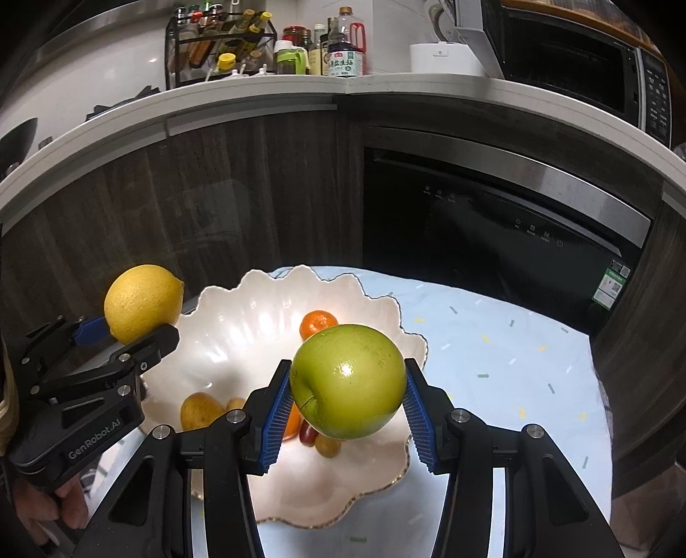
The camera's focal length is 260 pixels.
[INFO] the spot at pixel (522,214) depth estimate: 13.8 in.
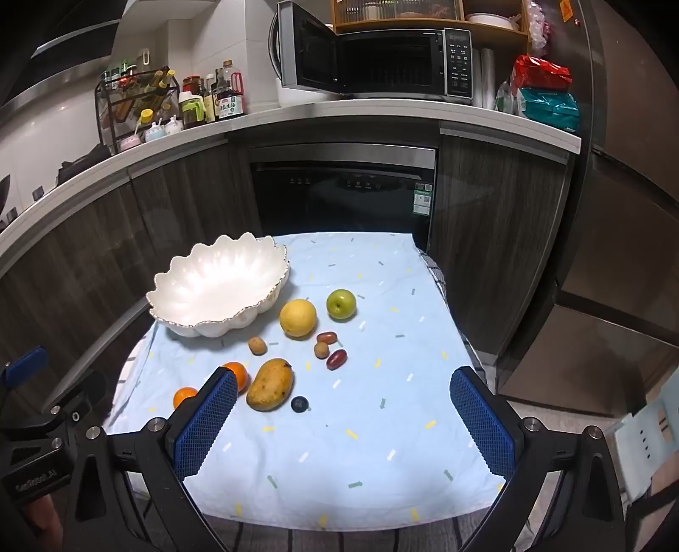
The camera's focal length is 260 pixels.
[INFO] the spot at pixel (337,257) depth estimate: 22.3 in.
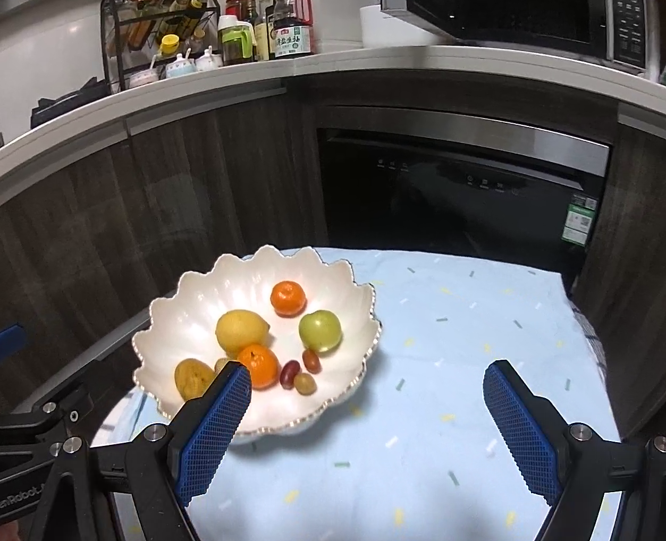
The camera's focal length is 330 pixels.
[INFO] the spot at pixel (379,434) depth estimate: 11.2 in.
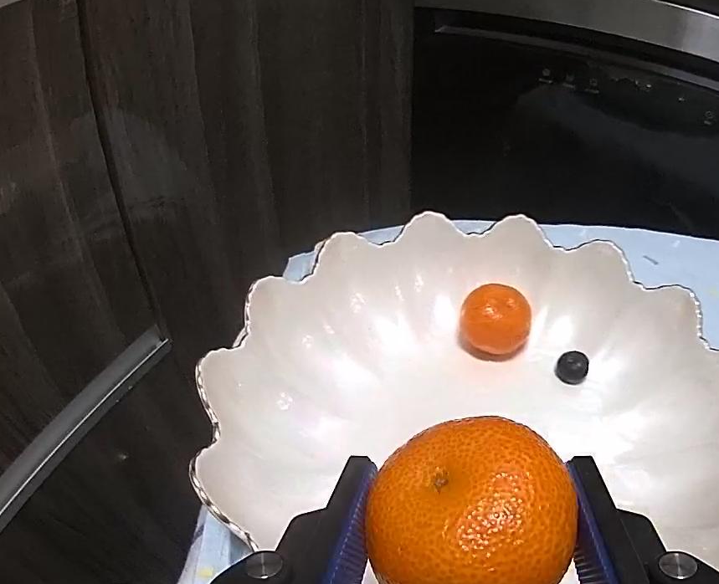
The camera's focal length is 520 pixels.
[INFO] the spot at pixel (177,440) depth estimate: 20.3 in.
